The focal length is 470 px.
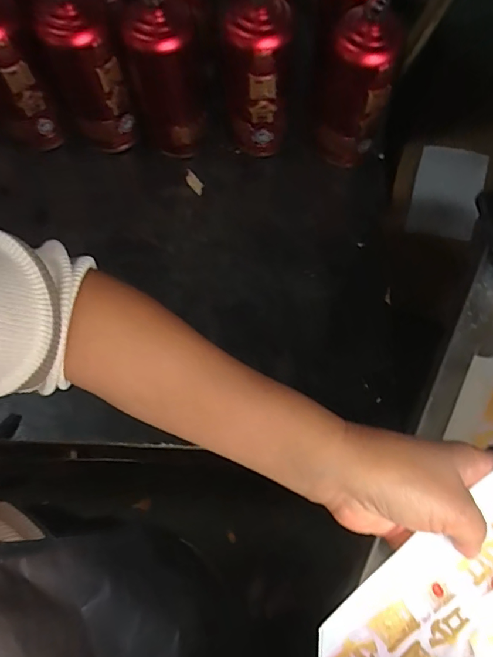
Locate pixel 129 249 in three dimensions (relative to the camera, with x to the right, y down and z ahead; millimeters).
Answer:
(-151, -96, 636)

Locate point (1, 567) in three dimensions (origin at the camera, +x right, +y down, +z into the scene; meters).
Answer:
(-0.115, 0.114, 0.211)

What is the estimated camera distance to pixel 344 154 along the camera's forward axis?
0.641 m

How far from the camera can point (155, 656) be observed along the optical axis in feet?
1.042

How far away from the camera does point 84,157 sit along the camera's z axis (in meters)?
0.690

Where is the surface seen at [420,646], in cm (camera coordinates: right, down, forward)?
(11.1, 20.3, 26.7)

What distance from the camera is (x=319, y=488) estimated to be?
0.781 ft

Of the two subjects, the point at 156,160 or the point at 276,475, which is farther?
the point at 156,160

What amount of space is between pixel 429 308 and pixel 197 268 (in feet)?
0.974

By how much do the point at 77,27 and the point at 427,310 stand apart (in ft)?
1.622

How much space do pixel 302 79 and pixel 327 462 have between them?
1.959ft

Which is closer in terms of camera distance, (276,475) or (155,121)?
(276,475)

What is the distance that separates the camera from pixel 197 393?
263mm

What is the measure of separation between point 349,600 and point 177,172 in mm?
581

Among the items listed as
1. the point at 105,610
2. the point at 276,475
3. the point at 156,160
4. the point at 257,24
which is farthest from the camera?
the point at 156,160

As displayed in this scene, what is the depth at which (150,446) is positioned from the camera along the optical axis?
1.689ft

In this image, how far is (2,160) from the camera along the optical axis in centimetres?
71.4

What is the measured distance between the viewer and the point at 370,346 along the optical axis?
1.849 ft

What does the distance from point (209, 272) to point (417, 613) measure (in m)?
0.469

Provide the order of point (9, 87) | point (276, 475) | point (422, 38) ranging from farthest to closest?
point (422, 38), point (9, 87), point (276, 475)

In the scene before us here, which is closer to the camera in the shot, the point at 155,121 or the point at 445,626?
the point at 445,626

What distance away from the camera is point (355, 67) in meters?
0.553

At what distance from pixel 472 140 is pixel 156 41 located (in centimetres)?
85.1
